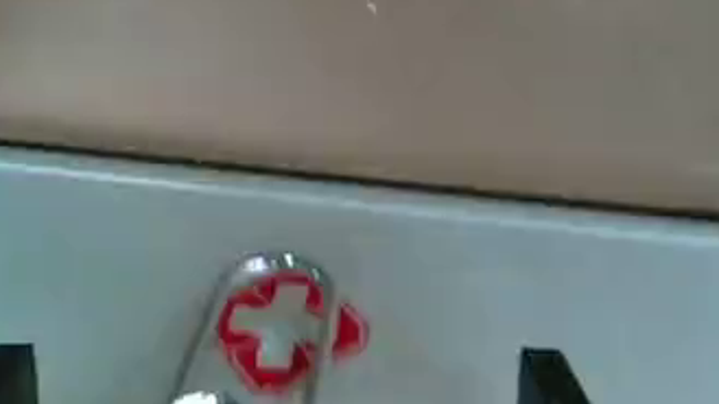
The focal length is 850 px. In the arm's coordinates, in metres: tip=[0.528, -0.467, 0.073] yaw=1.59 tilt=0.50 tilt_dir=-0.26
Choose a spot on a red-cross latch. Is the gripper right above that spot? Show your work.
Red-cross latch: pixel (289, 330)
Where the gripper would land: (282, 363)
Error right in the image ≈ -0.003 m
Error up in the image ≈ -0.011 m, after correcting for the viewing angle (in raw pixels, the point is above the landing spot)
Image right, in the arm's axes = (cos(yaw), sin(yaw)) = (cos(1.59), sin(1.59)) = (-0.019, 1.000)
Image up, in the arm's axes = (-sin(yaw), cos(yaw)) = (-1.000, -0.019)
Move = error right × image right + error up × image up = -0.003 × (-0.019, 1.000) + (-0.011) × (-1.000, -0.019) = (0.011, -0.003) m
Goal = tip + move = (0.528, -0.467) + (0.011, -0.003) = (0.539, -0.470) m
Distance to move = √(0.011² + (-0.003)²) = 0.011 m
Lined up (within 0.02 m)? 0.011 < 0.02, so yes
